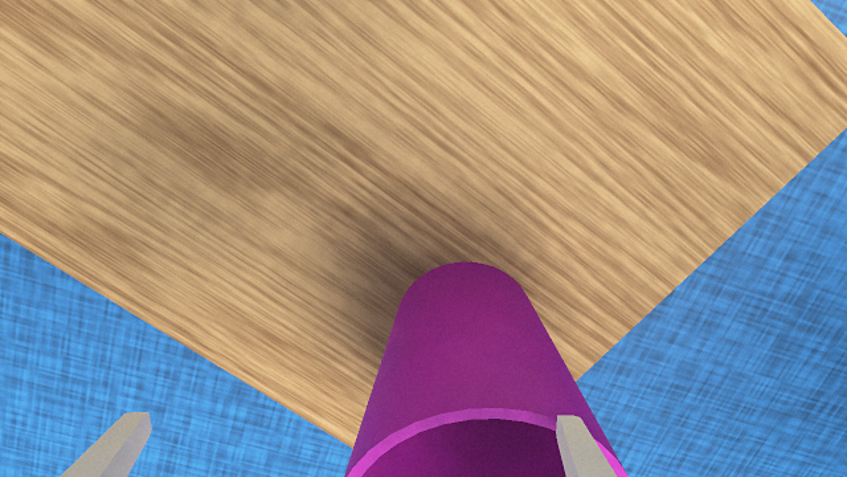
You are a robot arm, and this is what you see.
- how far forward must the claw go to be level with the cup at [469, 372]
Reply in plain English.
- Depth-wise, along the approach, the cup at [469, 372] lies in front of the fingers by 0.018 m.
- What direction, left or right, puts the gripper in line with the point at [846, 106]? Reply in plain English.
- Relative to the end effector, the point at [846, 106] falls on the right.
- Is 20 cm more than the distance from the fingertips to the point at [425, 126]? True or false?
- True.
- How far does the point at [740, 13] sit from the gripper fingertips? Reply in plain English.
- The gap from the gripper tips to the point at [740, 13] is around 0.173 m.
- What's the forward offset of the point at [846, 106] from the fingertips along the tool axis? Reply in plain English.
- For the fingertips to be even with the point at [846, 106], the arm must advance 0.100 m.
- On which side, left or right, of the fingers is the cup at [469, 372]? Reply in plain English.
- With the gripper as reference, the cup at [469, 372] sits to the right.
